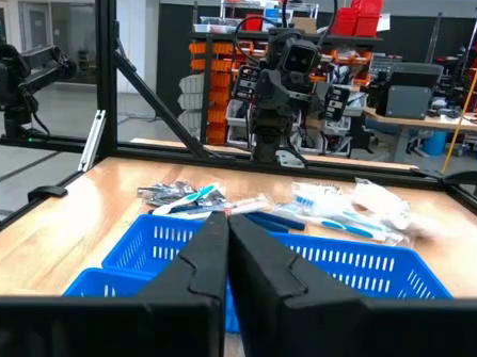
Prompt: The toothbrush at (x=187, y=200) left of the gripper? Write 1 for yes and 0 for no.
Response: 1

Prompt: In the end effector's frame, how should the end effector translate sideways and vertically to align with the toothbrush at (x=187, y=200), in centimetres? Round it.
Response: It's 2 cm to the left and 18 cm down.

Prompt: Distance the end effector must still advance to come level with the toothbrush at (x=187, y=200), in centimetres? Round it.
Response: The toothbrush at (x=187, y=200): 38 cm.

